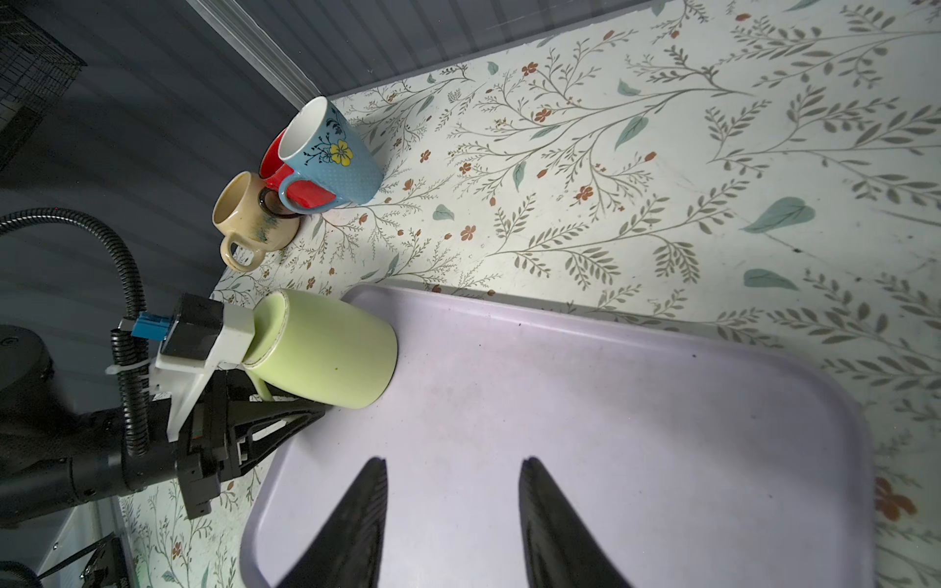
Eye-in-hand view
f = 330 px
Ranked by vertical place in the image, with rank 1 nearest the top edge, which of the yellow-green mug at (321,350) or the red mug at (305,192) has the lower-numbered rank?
The red mug

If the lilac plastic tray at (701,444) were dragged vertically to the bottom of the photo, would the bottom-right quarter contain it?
Yes

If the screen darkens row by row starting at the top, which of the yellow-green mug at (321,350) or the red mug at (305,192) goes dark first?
The red mug

